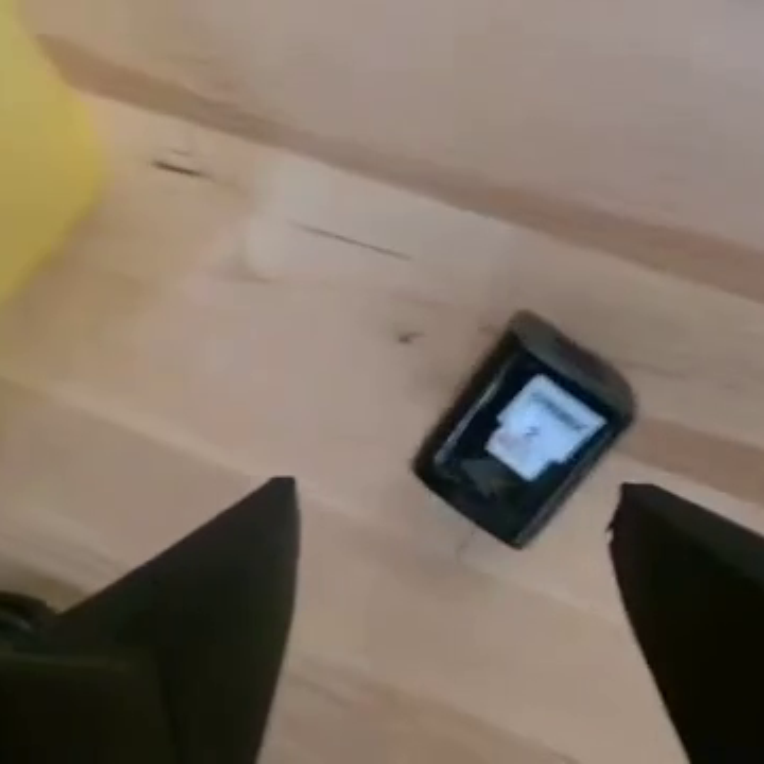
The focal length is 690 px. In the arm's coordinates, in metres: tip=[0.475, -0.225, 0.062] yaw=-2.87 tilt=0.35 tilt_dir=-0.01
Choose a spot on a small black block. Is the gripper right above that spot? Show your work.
Small black block: pixel (525, 431)
Spot straight below the gripper: (521, 410)
Error right in the picture ≈ 0.002 m
Error up in the picture ≈ -0.006 m
Picture right, in the arm's axes = (cos(yaw), sin(yaw)) = (cos(-2.87), sin(-2.87)) = (-0.963, -0.268)
Picture up, in the arm's axes = (-sin(yaw), cos(yaw)) = (0.268, -0.963)
Move = error right × picture right + error up × picture up = 0.002 × (-0.963, -0.268) + (-0.006) × (0.268, -0.963) = (-0.004, 0.005) m
Target = tip + move = (0.475, -0.225) + (-0.004, 0.005) = (0.471, -0.220) m
Distance to move = √((-0.004)² + 0.005²) = 0.006 m
Lined up (within 0.02 m)? 0.006 < 0.02, so yes
